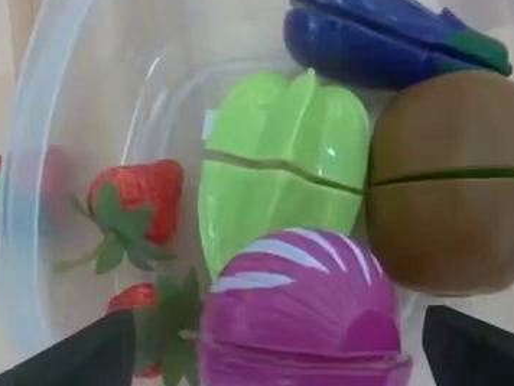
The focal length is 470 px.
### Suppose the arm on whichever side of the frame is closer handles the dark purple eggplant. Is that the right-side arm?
Yes

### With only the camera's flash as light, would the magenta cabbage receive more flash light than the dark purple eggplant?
Yes

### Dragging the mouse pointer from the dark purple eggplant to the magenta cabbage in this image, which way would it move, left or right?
Left

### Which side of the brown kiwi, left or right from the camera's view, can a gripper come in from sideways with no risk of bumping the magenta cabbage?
Right

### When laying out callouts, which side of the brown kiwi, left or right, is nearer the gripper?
Left

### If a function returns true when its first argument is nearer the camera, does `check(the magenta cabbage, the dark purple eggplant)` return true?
Yes

